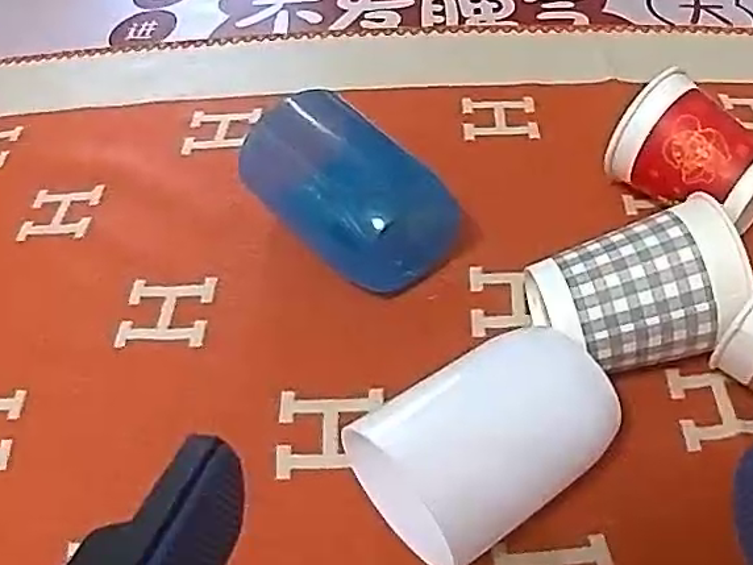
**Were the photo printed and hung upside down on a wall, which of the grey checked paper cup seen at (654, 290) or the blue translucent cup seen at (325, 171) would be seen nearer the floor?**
the blue translucent cup

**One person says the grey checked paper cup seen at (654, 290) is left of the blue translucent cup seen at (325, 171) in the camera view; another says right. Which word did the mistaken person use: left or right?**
left

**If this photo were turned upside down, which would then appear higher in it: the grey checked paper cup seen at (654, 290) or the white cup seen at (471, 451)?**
the white cup

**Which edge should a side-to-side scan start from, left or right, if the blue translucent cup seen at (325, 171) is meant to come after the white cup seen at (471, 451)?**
right

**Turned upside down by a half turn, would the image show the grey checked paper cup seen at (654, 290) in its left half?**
yes

